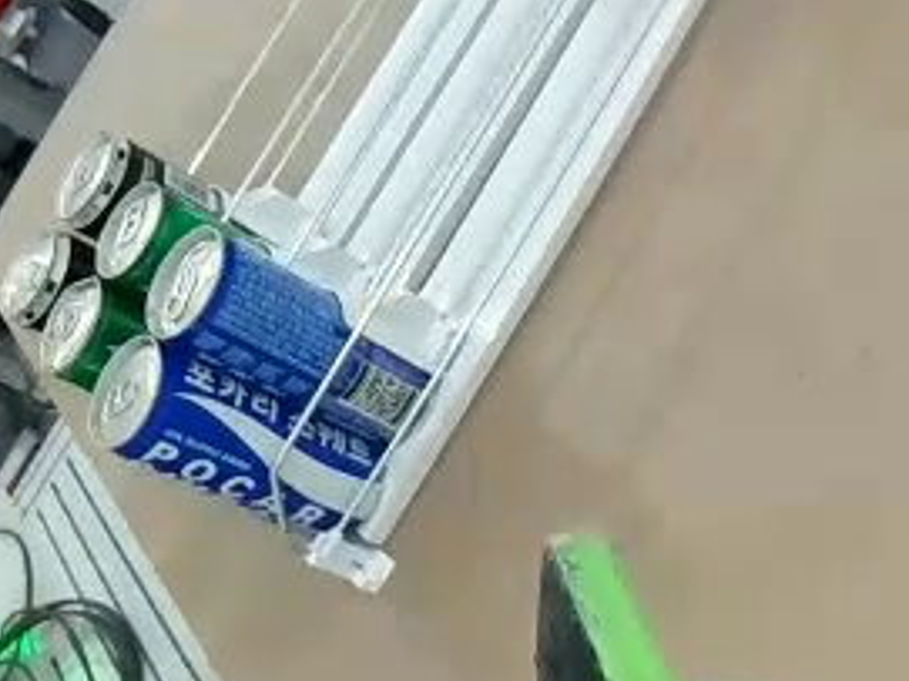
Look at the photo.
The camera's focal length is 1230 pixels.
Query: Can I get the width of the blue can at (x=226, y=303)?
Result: 51 millimeters.
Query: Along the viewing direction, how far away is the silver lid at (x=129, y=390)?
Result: 511 millimeters.
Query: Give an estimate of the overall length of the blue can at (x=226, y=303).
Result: 129 millimeters.
